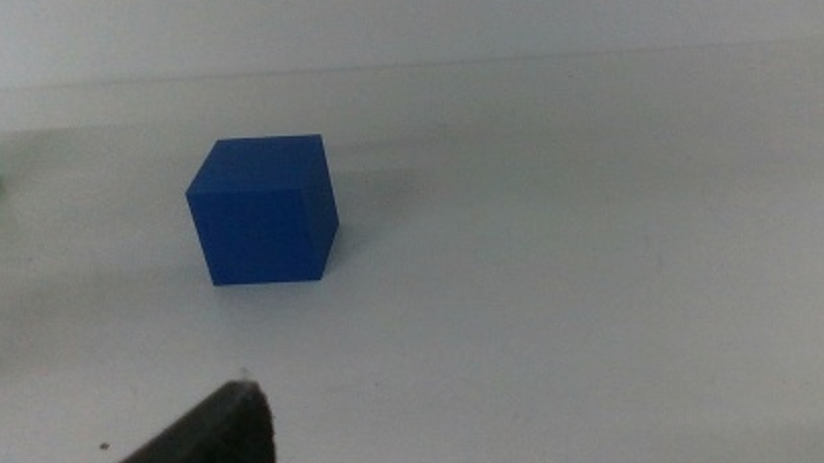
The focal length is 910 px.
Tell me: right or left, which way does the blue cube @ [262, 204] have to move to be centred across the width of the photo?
right
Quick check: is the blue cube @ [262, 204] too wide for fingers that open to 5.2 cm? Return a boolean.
true
